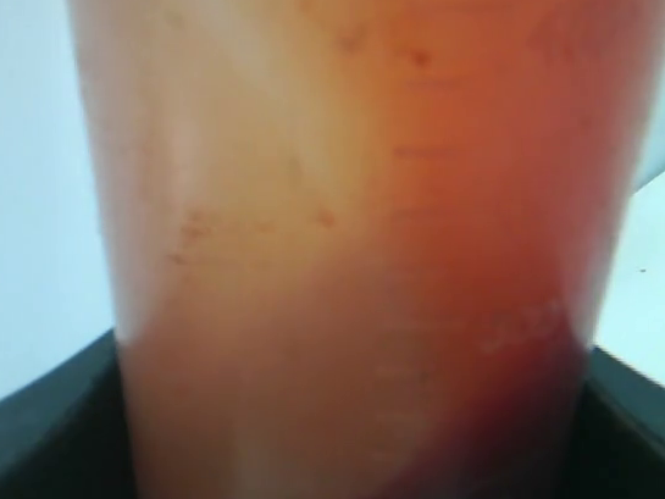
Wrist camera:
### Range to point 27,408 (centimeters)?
7.9 cm

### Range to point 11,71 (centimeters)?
36.1 cm

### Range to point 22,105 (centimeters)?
36.6 cm

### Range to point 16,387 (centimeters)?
40.6 cm

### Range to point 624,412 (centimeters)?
8.0 cm

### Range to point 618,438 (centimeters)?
8.0 cm

